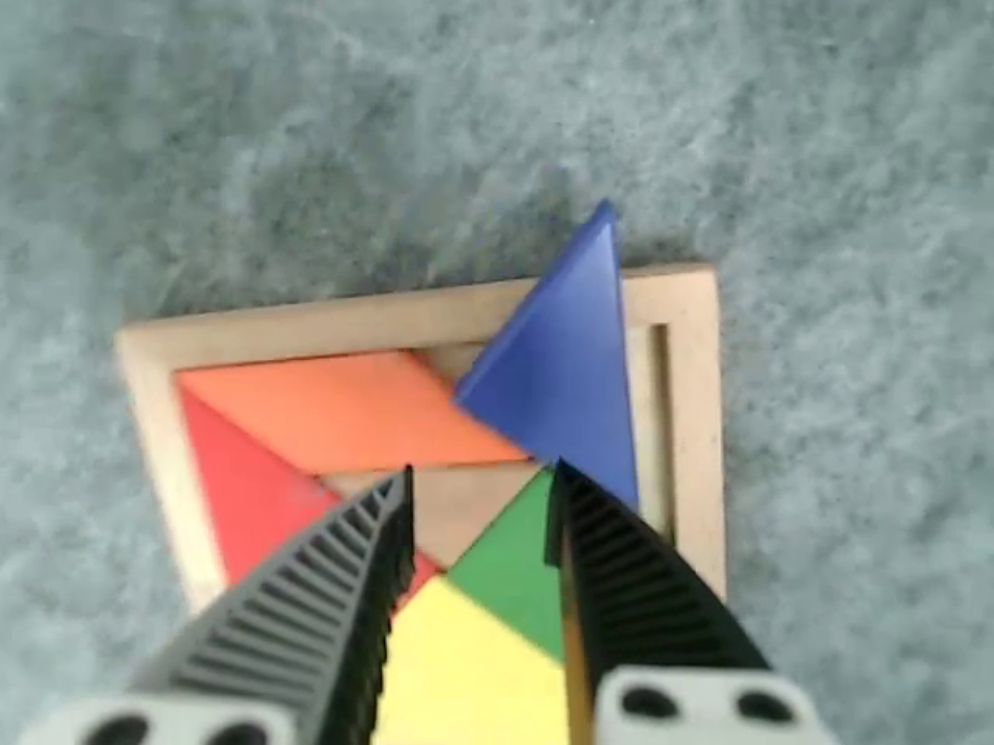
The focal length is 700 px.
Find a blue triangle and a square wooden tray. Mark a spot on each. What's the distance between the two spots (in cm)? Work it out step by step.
Blue triangle: at (558, 348), depth: about 13.1 cm
Square wooden tray: at (387, 309), depth: about 14.0 cm
Difference across the image: about 3.4 cm
Depth difference = 14.0 - 13.1 = 0.9 cm
Total distance = sqrt(difference across the image^2 + depth difference^2) = sqrt(3.4^2 + 0.9^2) = 3.5 cm
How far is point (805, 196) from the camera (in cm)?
13.4
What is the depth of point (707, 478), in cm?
14.7
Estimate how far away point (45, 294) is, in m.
0.153
